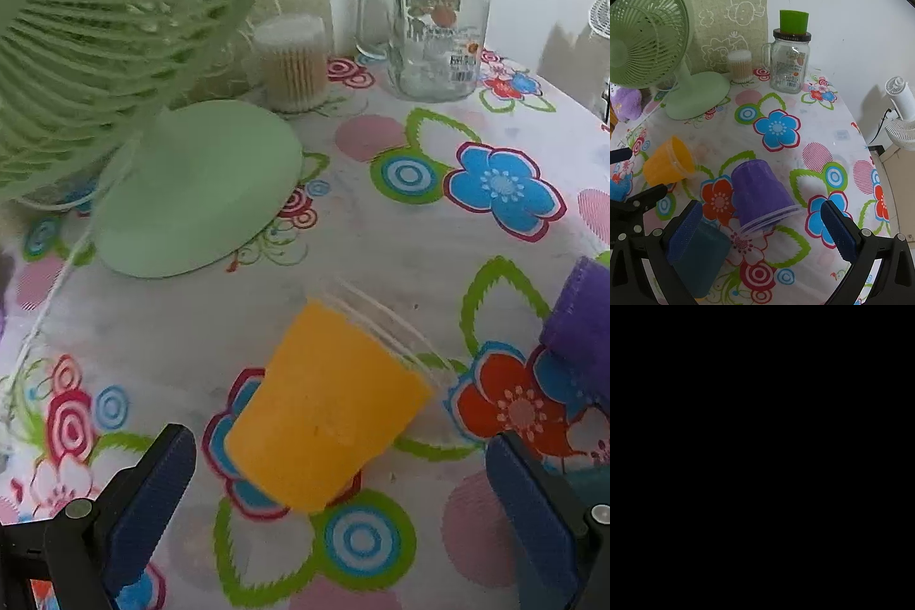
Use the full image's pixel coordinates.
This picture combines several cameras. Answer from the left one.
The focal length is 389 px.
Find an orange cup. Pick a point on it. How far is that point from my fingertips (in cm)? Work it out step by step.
Where the fingertips would meet: at (337, 422), depth ~ 13.1 cm
Orange cup: at (327, 407), depth ~ 13.5 cm
Forward = object depth - fingertip depth = 13.5 - 13.1 = 0.4 cm
Right of the fingertips ~ -0.3 cm
Down from the fingertips ~ -0.4 cm
Total distance = sqrt(forward**2 + right**2 + down**2) = sqrt(0.4**2 + (-0.3)**2 + (-0.4)**2) = 0.6 cm
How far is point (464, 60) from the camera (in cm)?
24.7
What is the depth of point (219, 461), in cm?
18.6
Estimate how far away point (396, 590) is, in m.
0.152
